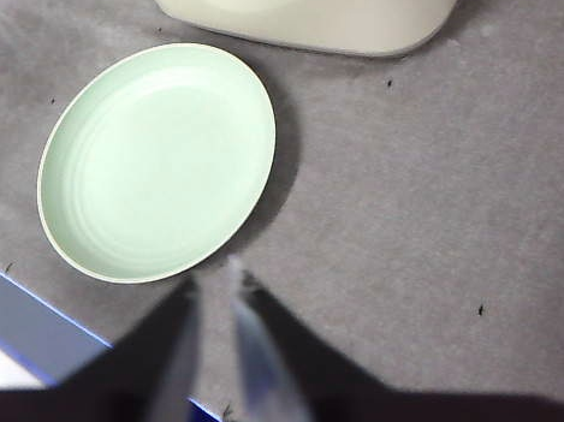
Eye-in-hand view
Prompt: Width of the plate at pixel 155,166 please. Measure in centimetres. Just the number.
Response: 19.8

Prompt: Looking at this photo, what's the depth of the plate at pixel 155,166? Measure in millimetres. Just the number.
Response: 428

